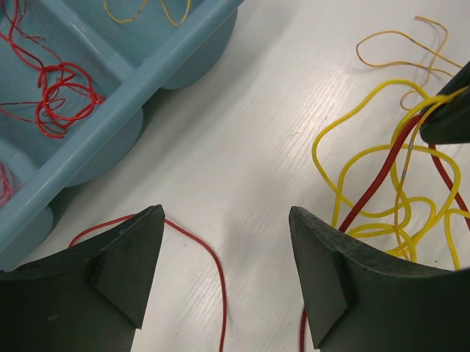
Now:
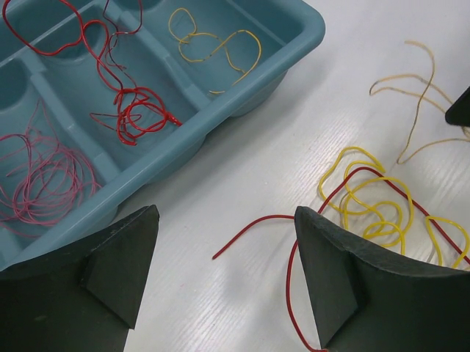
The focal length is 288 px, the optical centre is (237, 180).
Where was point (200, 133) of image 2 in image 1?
[117, 121]
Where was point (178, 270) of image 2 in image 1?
hidden
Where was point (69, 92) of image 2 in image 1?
out of view
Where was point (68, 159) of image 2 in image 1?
out of view
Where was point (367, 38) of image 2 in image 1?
out of view
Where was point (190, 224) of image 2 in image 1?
hidden
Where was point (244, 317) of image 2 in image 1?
[210, 325]
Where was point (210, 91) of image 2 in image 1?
[147, 58]
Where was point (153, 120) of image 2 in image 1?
[80, 104]
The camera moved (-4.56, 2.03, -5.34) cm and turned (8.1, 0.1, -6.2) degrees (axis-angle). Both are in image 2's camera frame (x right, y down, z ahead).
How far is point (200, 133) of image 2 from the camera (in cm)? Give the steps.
Same point in image 1: (117, 121)
Lens distortion: small
With the camera's turn undone = (117, 121) rotated by (-8.1, -0.1, 6.2) degrees = (124, 150)
Disparity in x = 124 - 200 = -76 px
Pixels from centre = 124 - 237 = -113 px
Depth = (focal length * move right - pixels from centre * move ahead) / disparity = (288 * (-4.56) - (-113) * (-5.34)) / (-76) = (-1313.28 - 603.42) / (-76) = -1916.7 / (-76) = 25.2 cm
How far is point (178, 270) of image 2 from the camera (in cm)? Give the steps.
Same point in image 1: hidden, so can't triangulate
Depth by eye ≈ 29.9 cm
